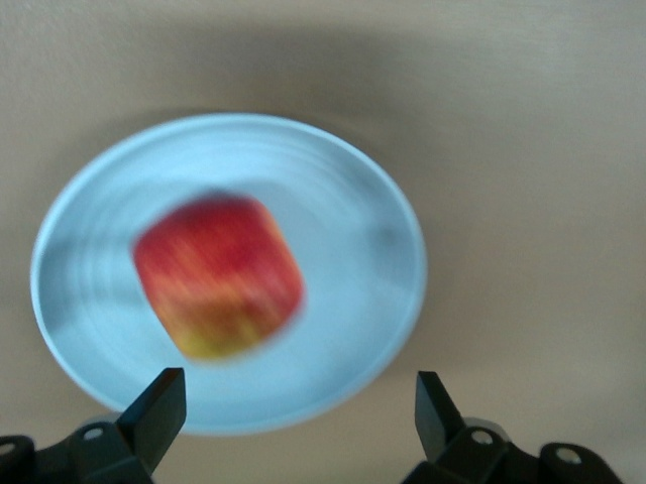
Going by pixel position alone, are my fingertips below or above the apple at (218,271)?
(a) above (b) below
(b)
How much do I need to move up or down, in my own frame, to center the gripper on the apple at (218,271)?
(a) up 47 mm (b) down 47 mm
(a)
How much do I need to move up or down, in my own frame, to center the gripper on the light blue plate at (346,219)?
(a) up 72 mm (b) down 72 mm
(a)
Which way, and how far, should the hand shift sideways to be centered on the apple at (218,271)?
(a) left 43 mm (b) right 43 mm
(a)
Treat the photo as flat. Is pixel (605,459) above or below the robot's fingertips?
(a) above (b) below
(b)
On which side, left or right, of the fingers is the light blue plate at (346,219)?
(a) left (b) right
(b)
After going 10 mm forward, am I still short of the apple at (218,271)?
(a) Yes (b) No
(a)
